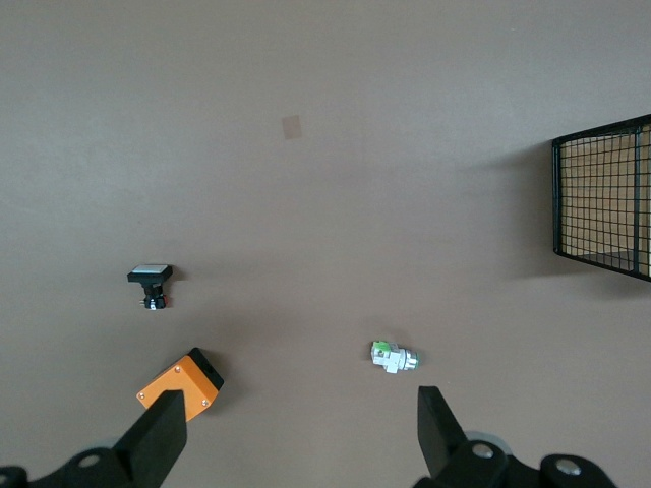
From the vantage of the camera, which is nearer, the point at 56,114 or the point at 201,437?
the point at 56,114

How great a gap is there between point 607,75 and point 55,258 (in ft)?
2.600

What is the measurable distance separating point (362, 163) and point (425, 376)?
1.049 feet

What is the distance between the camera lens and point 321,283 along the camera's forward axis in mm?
556

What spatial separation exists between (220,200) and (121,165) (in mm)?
145

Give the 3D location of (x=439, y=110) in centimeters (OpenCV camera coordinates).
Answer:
(14.6, -18.2, 51.7)

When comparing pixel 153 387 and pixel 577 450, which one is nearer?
pixel 153 387

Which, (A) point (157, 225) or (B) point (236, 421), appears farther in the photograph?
(B) point (236, 421)

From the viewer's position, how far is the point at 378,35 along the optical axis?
50.6cm

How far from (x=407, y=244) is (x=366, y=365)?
0.186m

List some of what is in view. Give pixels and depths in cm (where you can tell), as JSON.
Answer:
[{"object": "white cap", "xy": [150, 280], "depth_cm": 52.4}, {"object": "orange box", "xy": [178, 385]}]

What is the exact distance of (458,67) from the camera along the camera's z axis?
1.669ft

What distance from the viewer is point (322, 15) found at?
19.85 inches

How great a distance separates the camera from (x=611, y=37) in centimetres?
49.8

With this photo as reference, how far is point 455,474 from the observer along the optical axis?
9.4cm

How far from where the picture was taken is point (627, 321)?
21.72 inches

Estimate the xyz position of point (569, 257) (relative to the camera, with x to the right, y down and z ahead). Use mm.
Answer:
(316, 12, 515)

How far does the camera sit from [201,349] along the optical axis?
1.891 ft
